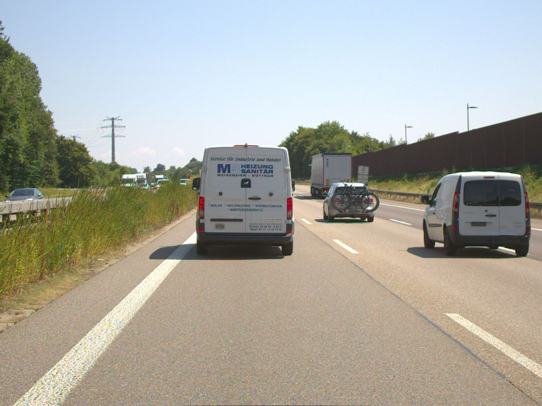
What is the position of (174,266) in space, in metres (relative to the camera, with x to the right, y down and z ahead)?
(-1.72, 1.13, 20.70)

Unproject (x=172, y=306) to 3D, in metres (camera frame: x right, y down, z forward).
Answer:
(-1.20, 1.26, 14.22)

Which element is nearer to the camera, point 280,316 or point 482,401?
point 482,401

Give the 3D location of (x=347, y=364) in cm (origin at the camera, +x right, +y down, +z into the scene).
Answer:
(65, 136, 986)

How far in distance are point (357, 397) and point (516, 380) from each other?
1.46 m

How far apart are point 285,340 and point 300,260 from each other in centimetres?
1167

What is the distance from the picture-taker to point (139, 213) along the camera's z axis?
102ft

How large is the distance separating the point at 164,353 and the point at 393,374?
7.26 ft

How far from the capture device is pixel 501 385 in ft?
29.1

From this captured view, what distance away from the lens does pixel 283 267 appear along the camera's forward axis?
20797mm

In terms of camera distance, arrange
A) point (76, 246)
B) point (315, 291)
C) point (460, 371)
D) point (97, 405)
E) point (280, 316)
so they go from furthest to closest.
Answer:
point (76, 246) → point (315, 291) → point (280, 316) → point (460, 371) → point (97, 405)

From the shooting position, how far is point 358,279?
1841cm

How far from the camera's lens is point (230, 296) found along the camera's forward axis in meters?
15.4

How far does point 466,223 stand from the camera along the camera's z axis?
23614 mm

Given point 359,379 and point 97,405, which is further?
point 359,379

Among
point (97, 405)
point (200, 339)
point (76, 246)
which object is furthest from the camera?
point (76, 246)

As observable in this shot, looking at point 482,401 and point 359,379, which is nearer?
point 482,401

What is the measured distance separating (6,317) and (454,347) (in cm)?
531

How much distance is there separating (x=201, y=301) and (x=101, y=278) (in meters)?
4.01

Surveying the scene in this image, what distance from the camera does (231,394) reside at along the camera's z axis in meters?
8.31

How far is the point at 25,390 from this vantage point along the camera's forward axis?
27.6 ft

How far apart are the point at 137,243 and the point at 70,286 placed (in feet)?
36.2

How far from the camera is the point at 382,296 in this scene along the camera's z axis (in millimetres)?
15669
